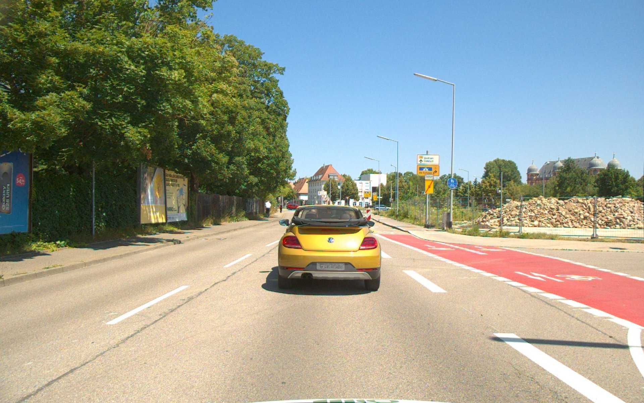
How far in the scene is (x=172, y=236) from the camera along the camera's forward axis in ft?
80.5

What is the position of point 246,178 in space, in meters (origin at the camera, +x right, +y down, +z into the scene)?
(-6.12, -1.39, 41.07)

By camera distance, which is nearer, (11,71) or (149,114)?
(11,71)

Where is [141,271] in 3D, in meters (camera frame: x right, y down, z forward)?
(-4.42, 1.65, 12.89)

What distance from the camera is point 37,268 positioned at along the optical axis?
41.0ft

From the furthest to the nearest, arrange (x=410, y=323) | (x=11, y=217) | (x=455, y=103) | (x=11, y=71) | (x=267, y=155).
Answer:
(x=267, y=155) → (x=455, y=103) → (x=11, y=217) → (x=11, y=71) → (x=410, y=323)

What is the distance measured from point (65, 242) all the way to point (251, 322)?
11992 mm

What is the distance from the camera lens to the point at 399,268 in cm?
1328

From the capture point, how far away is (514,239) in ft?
87.5

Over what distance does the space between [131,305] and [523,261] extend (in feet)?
36.0

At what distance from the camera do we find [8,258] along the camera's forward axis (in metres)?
13.7

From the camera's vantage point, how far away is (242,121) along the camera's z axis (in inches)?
1314

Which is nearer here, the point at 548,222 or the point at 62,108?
the point at 62,108

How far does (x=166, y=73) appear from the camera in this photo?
1587 cm

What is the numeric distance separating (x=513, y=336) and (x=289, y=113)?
147 ft

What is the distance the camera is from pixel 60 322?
7.12 metres

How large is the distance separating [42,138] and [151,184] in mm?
13847

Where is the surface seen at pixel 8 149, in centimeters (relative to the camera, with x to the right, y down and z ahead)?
(-696, -101, 1184)

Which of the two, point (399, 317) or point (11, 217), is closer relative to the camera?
point (399, 317)

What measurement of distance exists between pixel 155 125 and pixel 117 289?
24.7ft

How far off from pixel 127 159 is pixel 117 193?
6.63 metres

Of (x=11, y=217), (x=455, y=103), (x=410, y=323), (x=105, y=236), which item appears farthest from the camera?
(x=455, y=103)

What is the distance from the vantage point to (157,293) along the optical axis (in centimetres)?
958
